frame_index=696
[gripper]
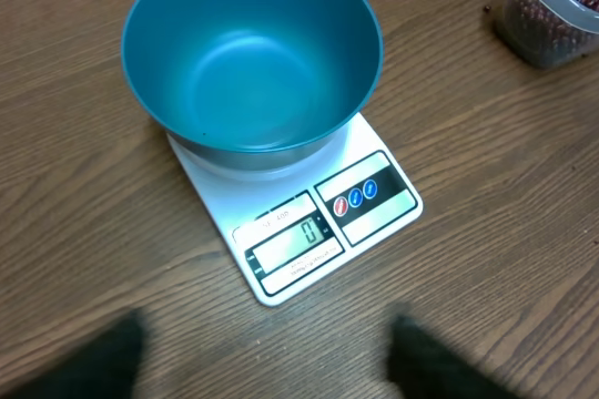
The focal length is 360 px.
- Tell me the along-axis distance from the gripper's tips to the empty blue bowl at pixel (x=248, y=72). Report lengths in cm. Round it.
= 24
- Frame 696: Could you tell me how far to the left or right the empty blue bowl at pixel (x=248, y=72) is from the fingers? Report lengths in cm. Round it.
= left by 2
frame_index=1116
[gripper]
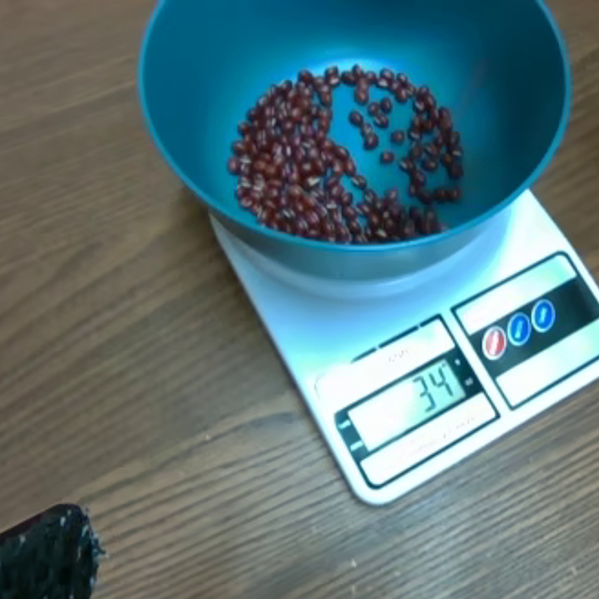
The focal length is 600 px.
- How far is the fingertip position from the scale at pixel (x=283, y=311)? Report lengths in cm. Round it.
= 19
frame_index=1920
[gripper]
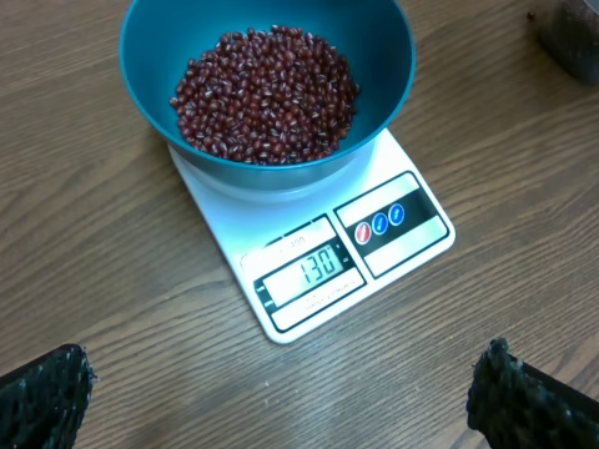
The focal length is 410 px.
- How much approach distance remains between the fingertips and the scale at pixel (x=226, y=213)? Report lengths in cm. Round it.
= 18
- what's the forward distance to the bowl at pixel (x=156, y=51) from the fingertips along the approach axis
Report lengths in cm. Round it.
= 21
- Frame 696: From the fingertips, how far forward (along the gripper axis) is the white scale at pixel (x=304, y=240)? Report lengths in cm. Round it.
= 16
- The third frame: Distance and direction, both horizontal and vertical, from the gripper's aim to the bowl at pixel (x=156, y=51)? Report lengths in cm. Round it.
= left by 8, up by 6
